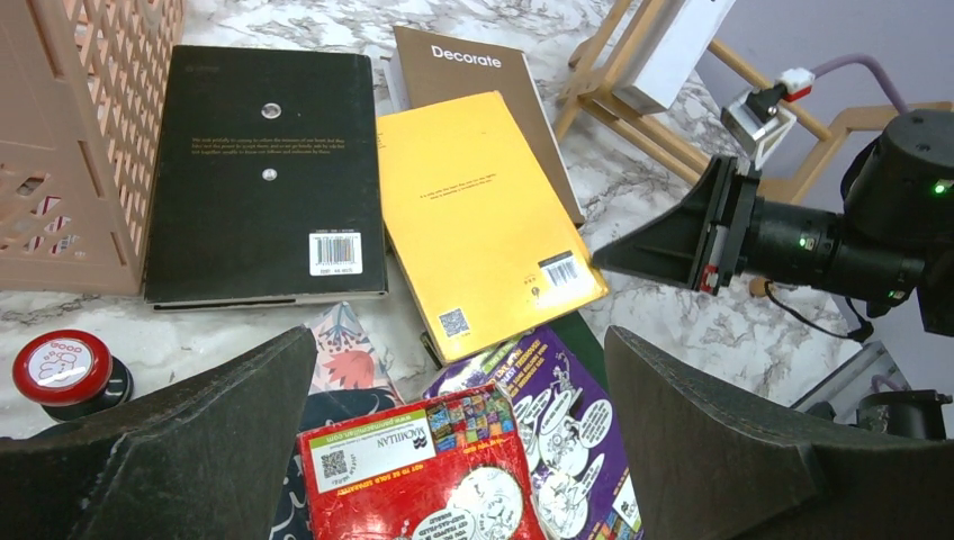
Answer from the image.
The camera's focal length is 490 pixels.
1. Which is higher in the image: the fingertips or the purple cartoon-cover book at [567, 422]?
the fingertips
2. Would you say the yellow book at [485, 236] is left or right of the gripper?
right
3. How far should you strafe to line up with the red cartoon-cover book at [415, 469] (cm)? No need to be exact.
left: 3
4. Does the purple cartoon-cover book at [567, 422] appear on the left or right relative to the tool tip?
right
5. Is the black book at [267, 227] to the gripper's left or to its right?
left
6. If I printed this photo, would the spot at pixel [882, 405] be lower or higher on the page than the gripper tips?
lower
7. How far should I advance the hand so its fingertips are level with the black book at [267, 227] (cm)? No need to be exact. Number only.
16
